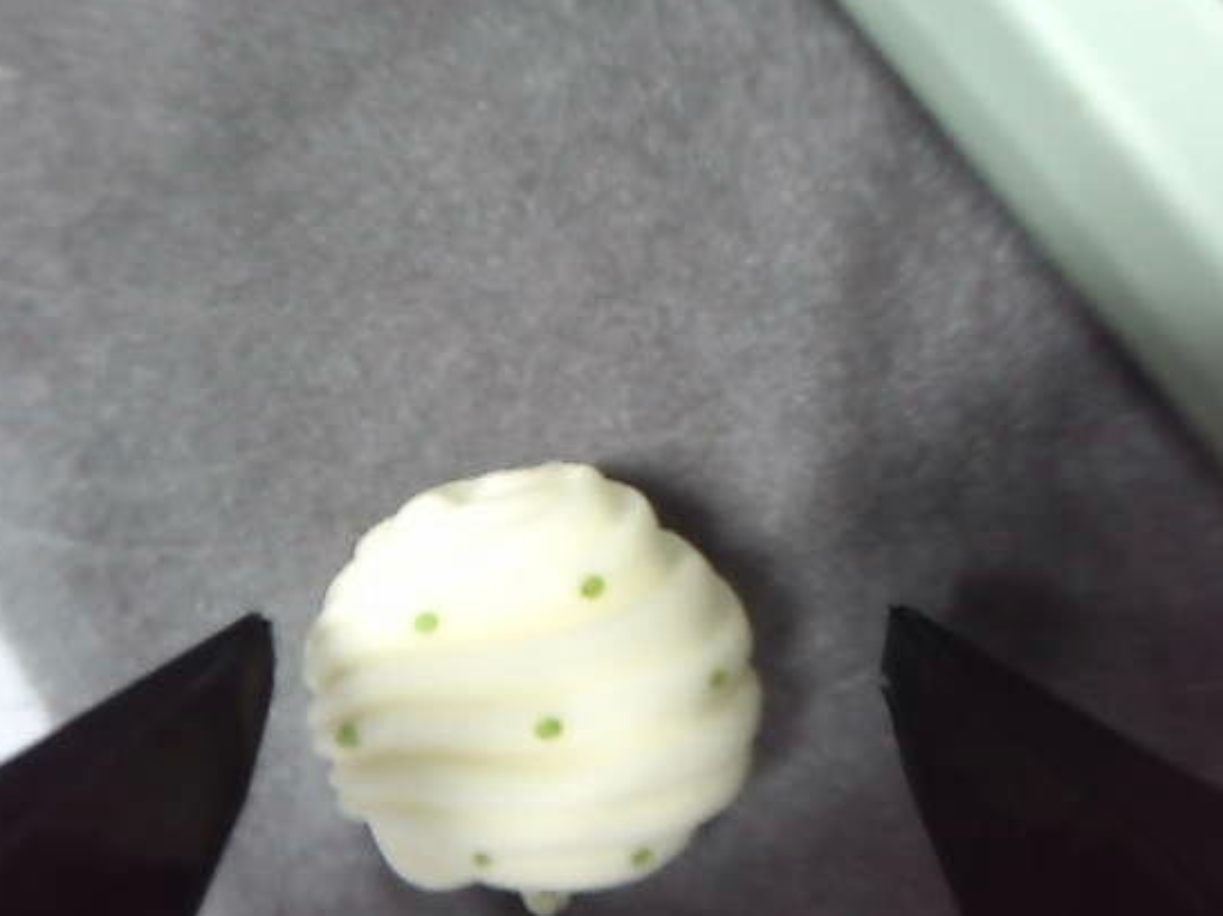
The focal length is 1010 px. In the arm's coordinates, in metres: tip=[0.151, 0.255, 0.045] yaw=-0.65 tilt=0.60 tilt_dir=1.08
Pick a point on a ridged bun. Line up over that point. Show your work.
Ridged bun: at (535, 710)
Where the gripper would land: (584, 646)
Error right in the picture: about -0.005 m
Error up in the picture: about -0.007 m
Picture right, in the arm's axes = (cos(yaw), sin(yaw)) = (cos(-0.65), sin(-0.65)) = (0.796, -0.605)
Picture up, in the arm's axes = (-sin(yaw), cos(yaw)) = (0.605, 0.796)
Move = error right * picture right + error up * picture up = -0.005 * (0.796, -0.605) + (-0.007) * (0.605, 0.796) = (-0.008, -0.003) m
Goal = tip + move = (0.151, 0.255) + (-0.008, -0.003) = (0.143, 0.252) m
Length of the move = sqrt((-0.008)^2 + (-0.003)^2) = 0.009 m
Already lined up (within 0.02 m)? 0.009 < 0.02, so yes
